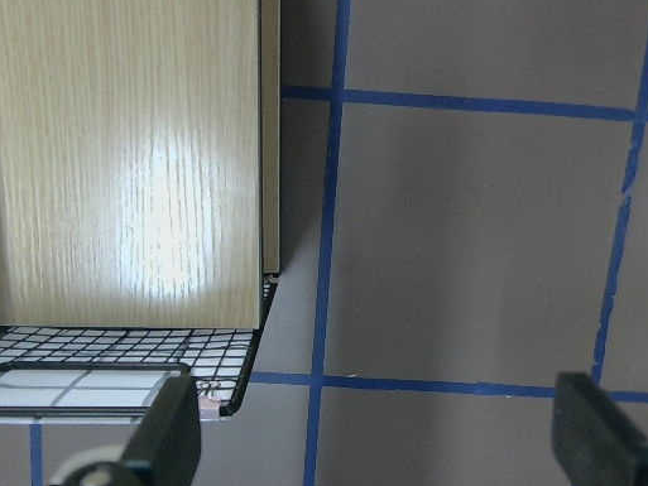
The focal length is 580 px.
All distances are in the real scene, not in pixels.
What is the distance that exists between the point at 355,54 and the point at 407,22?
0.156 feet

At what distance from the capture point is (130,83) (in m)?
0.38

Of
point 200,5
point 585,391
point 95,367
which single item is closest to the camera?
point 585,391

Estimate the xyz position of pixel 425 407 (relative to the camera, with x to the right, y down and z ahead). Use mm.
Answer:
(85, 139, 492)

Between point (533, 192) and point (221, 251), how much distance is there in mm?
254

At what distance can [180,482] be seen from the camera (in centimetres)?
12.1

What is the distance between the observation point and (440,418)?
49.3 cm

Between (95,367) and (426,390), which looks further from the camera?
(426,390)

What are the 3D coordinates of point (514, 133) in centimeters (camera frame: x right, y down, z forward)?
(15.3, -8.8, 46.7)

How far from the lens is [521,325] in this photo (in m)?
0.48

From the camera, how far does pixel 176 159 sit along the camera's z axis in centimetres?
39.3

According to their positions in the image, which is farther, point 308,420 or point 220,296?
point 308,420

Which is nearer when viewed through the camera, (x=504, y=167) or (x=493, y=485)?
(x=504, y=167)

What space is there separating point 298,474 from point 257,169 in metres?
0.27

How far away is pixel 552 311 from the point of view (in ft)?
1.59

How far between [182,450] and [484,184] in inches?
15.44

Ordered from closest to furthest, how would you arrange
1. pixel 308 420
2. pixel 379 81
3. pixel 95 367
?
pixel 95 367 < pixel 379 81 < pixel 308 420

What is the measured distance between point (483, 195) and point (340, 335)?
6.43 inches

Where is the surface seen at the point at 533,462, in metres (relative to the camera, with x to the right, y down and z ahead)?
(0.180, 0.189, 0.498)

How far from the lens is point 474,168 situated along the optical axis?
1.543ft

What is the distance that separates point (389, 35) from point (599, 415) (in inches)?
15.41

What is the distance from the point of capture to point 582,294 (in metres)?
0.48

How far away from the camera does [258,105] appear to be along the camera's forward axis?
39.9 cm
